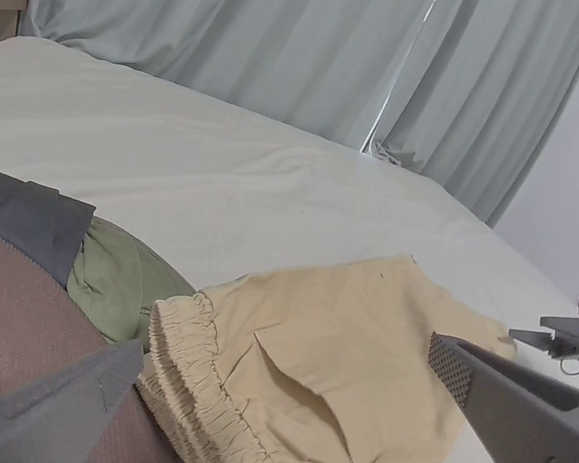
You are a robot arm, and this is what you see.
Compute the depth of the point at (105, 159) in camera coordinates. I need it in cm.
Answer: 37.4 cm or so.
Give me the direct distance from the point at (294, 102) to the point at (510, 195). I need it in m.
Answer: Somewhere around 1.706 m.
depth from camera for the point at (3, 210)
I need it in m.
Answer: 0.170 m, roughly.
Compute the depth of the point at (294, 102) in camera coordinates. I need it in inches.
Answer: The depth is 45.5 in.
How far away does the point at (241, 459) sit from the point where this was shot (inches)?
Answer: The camera is 5.3 in from the point at (241, 459).
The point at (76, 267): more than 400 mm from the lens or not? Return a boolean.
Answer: false
